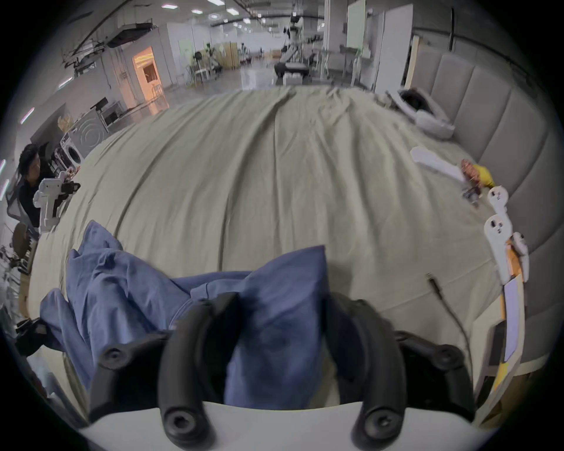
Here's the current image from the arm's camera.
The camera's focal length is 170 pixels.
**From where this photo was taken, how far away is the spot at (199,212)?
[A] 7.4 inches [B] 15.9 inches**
A

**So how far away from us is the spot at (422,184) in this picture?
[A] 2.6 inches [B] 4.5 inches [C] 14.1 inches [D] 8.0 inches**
D

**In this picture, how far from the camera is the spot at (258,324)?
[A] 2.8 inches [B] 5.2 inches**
B

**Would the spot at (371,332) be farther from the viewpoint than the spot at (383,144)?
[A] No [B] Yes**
A

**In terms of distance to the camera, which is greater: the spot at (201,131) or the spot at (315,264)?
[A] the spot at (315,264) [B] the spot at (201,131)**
B

